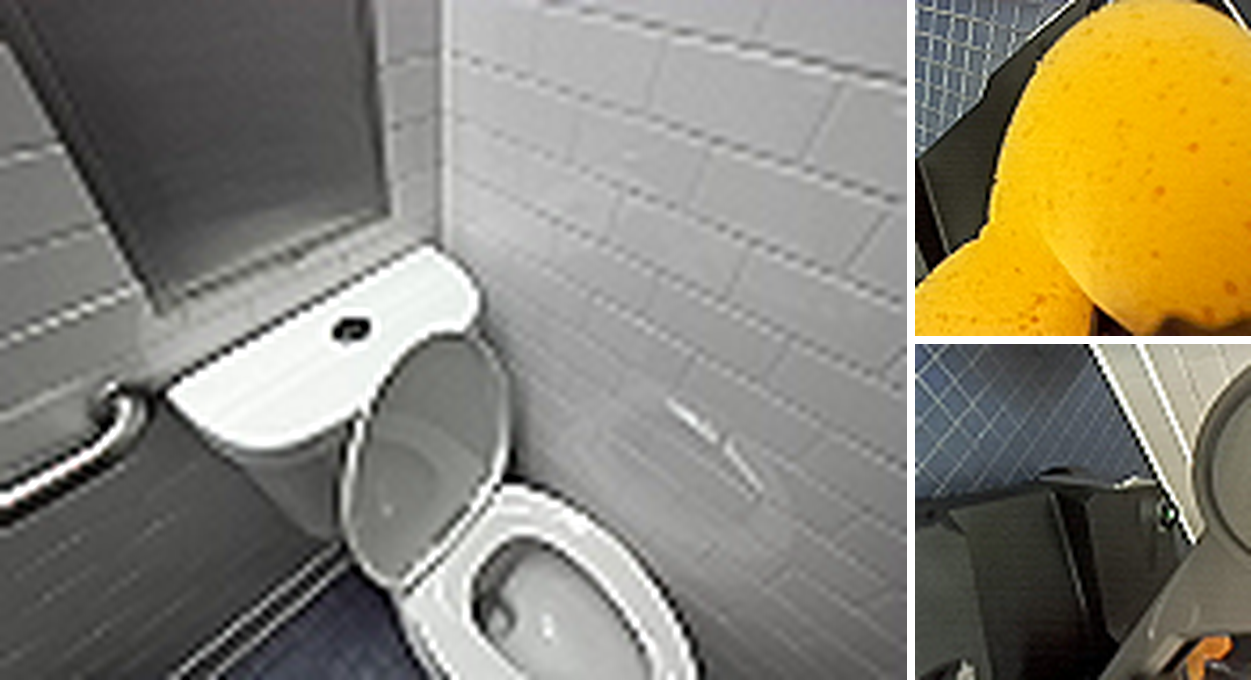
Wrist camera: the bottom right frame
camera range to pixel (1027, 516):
50.9 centimeters
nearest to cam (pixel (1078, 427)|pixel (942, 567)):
Pixel (942, 567)
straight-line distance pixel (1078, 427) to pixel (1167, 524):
37.9 centimeters
